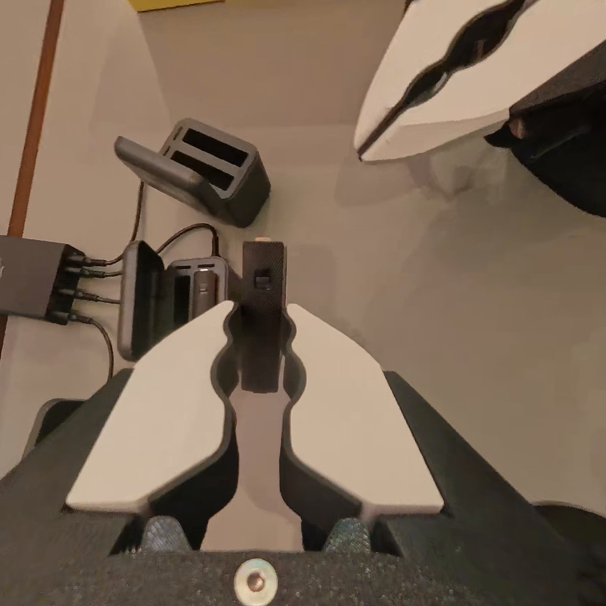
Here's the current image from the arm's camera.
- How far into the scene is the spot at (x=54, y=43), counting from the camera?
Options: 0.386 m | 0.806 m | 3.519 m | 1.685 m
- 0.386 m
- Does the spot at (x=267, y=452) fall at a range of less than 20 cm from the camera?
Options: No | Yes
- No
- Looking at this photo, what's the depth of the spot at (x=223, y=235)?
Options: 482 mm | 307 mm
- 307 mm
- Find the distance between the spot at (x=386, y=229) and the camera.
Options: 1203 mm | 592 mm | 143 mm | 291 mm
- 291 mm
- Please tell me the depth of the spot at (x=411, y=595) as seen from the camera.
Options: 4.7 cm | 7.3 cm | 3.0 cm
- 4.7 cm
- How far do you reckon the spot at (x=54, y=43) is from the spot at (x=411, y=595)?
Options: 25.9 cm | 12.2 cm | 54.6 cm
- 54.6 cm
